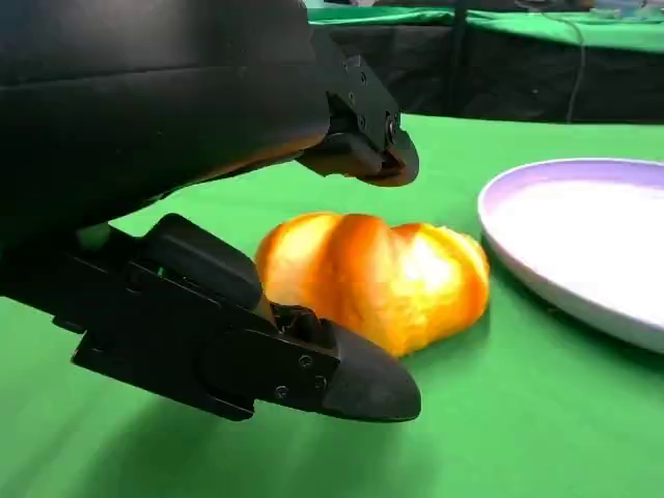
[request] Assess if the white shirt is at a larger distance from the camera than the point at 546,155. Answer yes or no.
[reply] The camera can't see the white shirt from here.
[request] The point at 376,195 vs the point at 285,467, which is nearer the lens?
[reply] The point at 285,467.
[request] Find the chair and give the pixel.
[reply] I don't see any chair in this image.
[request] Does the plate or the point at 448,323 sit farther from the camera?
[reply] The plate.
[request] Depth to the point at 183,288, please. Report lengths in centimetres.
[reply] 7.9cm.
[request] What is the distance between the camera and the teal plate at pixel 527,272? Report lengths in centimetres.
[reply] I don't see a teal plate.
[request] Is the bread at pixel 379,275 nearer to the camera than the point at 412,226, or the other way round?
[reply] The bread at pixel 379,275.
